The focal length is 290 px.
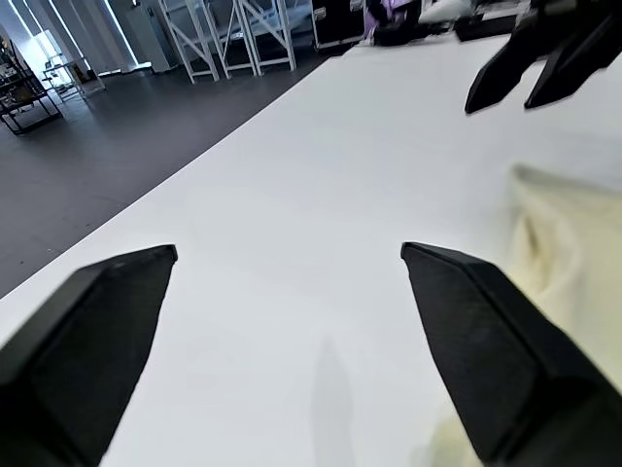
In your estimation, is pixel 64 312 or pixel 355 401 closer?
pixel 64 312

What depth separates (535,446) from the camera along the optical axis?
0.172 feet

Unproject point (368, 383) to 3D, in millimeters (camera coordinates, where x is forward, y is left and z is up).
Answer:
(177, -34, -82)

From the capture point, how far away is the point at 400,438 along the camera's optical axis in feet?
0.50

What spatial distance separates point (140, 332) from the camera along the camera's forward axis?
0.257 ft

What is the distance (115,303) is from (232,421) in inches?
5.74

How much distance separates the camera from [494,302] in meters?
0.06

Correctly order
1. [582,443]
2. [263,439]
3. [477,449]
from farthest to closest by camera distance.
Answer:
[263,439], [477,449], [582,443]

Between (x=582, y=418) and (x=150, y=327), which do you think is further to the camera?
(x=150, y=327)

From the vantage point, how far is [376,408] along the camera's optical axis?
0.17m

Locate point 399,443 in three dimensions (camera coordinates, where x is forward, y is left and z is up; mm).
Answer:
(151, -45, -100)

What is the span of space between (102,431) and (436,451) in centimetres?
14.7

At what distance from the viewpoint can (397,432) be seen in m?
0.15

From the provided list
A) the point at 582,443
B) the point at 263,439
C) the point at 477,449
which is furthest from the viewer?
the point at 263,439

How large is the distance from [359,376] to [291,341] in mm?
55

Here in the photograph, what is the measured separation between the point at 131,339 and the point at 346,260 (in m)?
0.20

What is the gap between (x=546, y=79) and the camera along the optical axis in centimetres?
22.4

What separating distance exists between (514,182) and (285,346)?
263mm

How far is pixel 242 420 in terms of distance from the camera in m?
0.18

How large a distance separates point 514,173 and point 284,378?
29.1cm

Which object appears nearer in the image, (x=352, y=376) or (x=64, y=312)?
(x=64, y=312)

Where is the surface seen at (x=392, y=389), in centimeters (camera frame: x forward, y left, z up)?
(17.1, -4.6, -8.2)

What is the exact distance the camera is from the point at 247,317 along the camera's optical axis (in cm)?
24.0
